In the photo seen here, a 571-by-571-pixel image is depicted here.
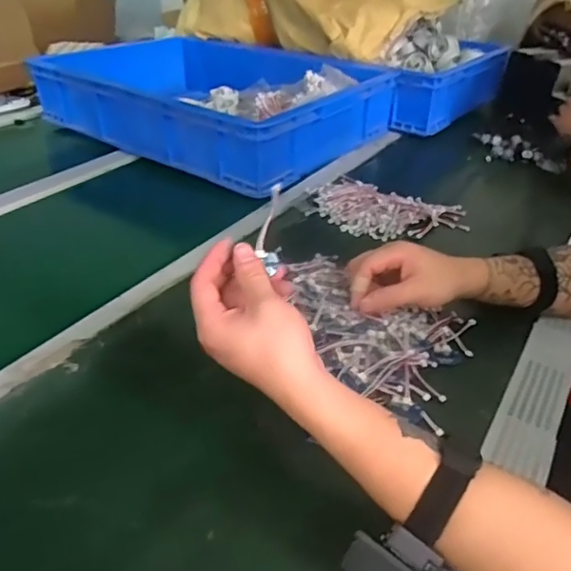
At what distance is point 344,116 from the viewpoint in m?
0.95

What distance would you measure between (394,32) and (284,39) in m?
0.24

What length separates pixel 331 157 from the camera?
964 millimetres

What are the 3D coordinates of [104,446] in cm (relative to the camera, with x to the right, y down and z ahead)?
(-14.7, 13.1, 44.6)

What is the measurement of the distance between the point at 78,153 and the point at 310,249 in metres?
0.61

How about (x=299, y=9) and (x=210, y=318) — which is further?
(x=299, y=9)

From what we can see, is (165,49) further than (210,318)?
Yes

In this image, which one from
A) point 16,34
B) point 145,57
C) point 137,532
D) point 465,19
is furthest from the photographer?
point 16,34

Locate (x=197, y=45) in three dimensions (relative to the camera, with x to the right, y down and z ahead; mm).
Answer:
(-208, -569, 1305)

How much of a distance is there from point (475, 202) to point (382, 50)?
35.6 centimetres

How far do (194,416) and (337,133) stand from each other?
63.0 centimetres

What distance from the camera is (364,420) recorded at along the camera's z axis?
37.0cm

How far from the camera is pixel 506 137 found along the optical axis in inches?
43.59

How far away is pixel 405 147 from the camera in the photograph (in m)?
1.07

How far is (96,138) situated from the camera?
3.370ft

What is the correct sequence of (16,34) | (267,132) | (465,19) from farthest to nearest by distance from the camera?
(16,34)
(465,19)
(267,132)

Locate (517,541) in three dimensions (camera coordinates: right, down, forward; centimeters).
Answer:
(13.8, 15.3, 32.9)

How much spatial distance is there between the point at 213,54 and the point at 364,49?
385mm

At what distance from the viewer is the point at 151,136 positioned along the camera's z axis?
936 mm

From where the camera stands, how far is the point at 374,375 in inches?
19.81

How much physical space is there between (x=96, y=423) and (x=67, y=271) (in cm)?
61.3

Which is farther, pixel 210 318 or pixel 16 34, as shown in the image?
pixel 16 34

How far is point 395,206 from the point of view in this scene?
790 mm
